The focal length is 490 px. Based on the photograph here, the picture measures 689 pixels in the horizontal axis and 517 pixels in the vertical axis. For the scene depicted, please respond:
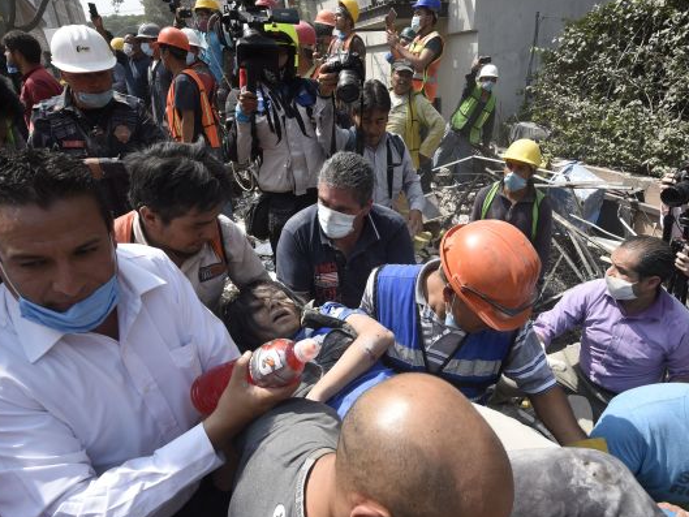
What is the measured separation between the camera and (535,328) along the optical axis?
308cm

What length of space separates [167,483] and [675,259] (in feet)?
10.1

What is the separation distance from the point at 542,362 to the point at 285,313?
114cm

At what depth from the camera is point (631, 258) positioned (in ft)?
9.07

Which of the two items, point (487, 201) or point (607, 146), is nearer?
point (487, 201)

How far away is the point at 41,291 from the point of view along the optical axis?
1.26m

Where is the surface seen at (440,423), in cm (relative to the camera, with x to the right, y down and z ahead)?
(19, 32, 92)

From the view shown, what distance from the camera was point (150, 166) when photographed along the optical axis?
80.8 inches

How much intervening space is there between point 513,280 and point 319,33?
817cm

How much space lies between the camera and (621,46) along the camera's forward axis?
7951 millimetres

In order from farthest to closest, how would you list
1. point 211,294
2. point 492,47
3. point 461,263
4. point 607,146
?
point 492,47, point 607,146, point 211,294, point 461,263

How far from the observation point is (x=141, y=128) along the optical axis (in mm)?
3719

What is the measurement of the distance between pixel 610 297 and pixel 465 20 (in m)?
7.56

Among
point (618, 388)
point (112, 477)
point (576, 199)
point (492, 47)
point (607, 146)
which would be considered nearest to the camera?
point (112, 477)

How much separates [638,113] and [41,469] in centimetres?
818

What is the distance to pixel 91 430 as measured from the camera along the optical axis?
1286 millimetres

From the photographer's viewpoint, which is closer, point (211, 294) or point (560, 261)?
point (211, 294)

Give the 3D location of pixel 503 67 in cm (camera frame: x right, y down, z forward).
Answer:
(304, -366, 910)

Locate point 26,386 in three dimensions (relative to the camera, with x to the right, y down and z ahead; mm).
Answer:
(-752, 304, 1208)

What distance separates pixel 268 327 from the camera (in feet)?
6.83

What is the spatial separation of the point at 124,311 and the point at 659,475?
2089 millimetres

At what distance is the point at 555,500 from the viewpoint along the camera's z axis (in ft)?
4.49

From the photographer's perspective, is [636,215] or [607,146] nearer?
[636,215]
